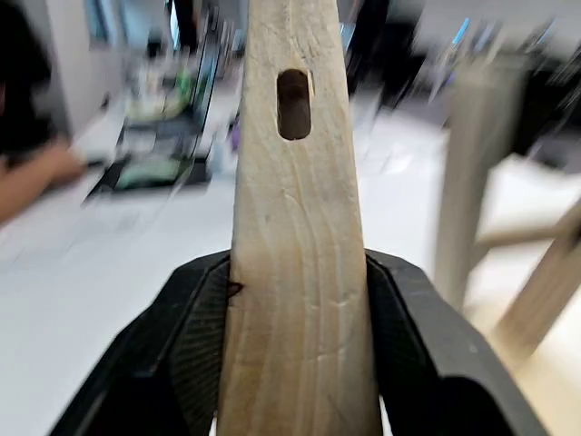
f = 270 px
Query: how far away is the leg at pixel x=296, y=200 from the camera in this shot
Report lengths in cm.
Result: 8.5
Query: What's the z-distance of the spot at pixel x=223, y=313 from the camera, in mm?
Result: 78
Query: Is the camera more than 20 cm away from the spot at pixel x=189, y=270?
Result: nope
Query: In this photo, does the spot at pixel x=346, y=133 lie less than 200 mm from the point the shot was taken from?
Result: yep
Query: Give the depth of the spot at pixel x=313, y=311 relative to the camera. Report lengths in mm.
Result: 76
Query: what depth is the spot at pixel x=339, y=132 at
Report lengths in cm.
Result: 9.1
